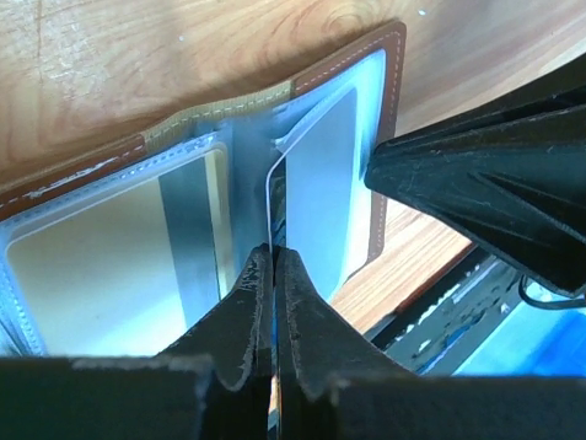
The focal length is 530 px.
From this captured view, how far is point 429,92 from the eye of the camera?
208mm

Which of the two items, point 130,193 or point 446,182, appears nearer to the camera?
point 130,193

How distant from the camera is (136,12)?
0.362ft

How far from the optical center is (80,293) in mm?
124

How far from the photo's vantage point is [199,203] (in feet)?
0.456

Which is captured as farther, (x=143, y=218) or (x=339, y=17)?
(x=339, y=17)

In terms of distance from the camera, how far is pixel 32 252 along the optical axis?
11.2cm

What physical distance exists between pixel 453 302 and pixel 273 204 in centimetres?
24.6

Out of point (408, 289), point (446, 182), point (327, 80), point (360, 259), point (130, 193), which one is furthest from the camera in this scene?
point (408, 289)

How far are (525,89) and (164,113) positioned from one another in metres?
0.114

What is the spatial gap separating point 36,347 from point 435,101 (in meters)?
0.167

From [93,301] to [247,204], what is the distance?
46 mm

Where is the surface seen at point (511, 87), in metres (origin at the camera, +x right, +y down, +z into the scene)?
(0.106, -0.064, 0.258)

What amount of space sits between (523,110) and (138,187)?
118 mm

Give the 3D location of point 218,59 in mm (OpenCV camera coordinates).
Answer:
(-19, -40, 130)

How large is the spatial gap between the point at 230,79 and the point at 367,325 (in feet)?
0.566

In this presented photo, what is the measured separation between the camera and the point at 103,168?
11.8 centimetres

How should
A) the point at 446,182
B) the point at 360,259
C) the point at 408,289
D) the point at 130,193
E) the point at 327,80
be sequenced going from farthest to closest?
the point at 408,289 → the point at 360,259 → the point at 446,182 → the point at 327,80 → the point at 130,193

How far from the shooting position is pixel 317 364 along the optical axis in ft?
0.244

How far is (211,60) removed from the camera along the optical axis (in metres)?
0.129

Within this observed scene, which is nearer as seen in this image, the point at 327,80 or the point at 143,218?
the point at 143,218

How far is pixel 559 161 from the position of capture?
0.154m

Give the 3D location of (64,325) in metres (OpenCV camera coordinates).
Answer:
(-0.054, 0.025, 0.125)
